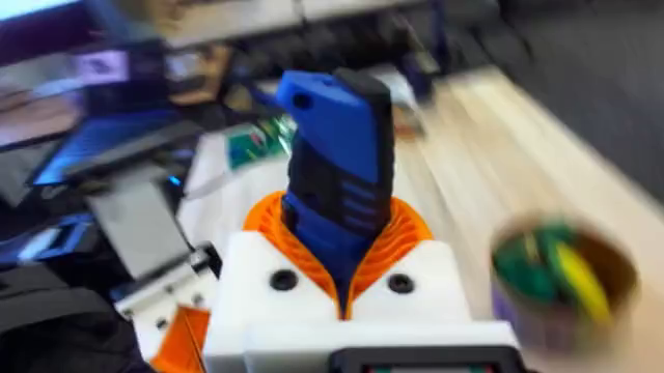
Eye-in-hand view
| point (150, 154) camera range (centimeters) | 36 |
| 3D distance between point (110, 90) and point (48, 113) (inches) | 32 |
